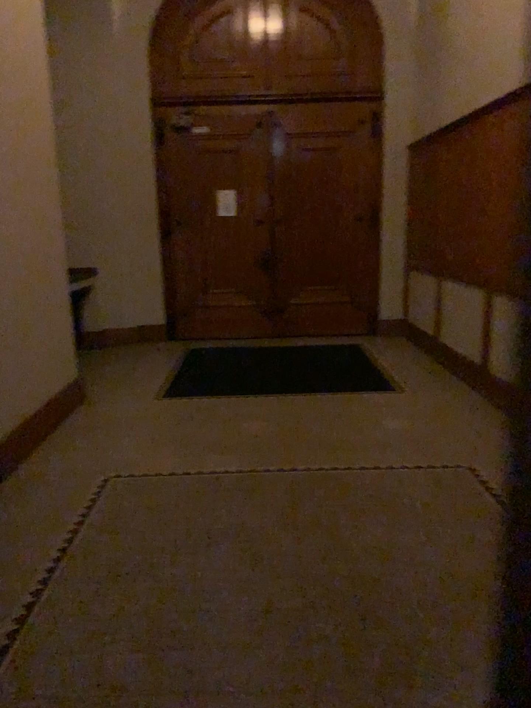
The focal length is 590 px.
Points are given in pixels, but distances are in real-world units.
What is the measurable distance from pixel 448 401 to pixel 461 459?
116cm

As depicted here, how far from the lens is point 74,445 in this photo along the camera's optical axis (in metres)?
3.88

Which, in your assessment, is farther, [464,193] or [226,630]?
[464,193]

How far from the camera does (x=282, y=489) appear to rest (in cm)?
317

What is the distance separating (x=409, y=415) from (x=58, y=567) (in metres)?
2.69

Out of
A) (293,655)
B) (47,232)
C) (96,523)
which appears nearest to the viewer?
(293,655)

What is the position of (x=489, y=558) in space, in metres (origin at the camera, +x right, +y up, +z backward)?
(0.95, -0.90, -2.48)

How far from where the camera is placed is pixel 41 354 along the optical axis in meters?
4.34

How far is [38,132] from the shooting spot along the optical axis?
4.47m

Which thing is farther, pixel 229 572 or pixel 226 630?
pixel 229 572

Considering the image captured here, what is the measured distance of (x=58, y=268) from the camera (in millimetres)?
4852

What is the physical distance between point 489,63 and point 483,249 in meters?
1.34

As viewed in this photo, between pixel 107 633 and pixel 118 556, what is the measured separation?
50cm

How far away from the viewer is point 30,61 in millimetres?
4203

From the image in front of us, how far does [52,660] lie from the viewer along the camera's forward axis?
77.1 inches

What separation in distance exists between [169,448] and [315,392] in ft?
5.09

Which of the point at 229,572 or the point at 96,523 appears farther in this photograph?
the point at 96,523

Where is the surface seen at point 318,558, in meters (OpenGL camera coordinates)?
(0.23, -0.91, -2.52)

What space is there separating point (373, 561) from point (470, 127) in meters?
3.54

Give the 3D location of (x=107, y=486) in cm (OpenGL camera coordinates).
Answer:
(-87, -78, -325)

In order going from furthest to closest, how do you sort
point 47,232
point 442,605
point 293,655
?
point 47,232
point 442,605
point 293,655

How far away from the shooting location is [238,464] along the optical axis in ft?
11.6

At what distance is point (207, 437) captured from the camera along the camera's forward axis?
3.99 meters
